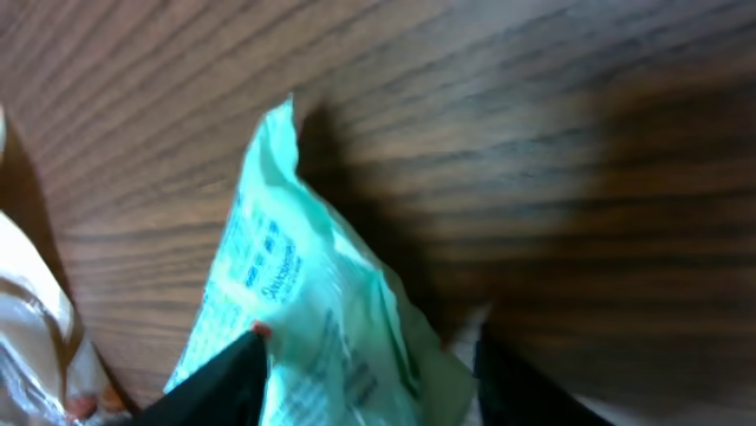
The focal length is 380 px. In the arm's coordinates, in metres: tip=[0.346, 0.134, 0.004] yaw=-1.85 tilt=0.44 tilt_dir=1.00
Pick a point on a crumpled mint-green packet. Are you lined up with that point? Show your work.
Crumpled mint-green packet: pixel (295, 284)
Going straight down, the gripper lands at: (373, 352)
Offset right in the image ≈ -0.017 m
Offset up in the image ≈ 0.019 m
Image right, in the arm's axes = (cos(yaw), sin(yaw)) = (cos(-1.85), sin(-1.85)) = (-0.276, -0.961)
Image up, in the arm's axes = (-sin(yaw), cos(yaw)) = (0.961, -0.276)
Move = offset right · image right + offset up · image up = -0.017 · (-0.276, -0.961) + 0.019 · (0.961, -0.276) = (0.023, 0.011) m
New position = tip + move = (0.346, 0.134) + (0.023, 0.011) = (0.369, 0.145) m
Distance to move = √(0.023² + 0.011²) = 0.025 m
Lined up (within 0.02 m)? 0.025 ≥ 0.02, so no
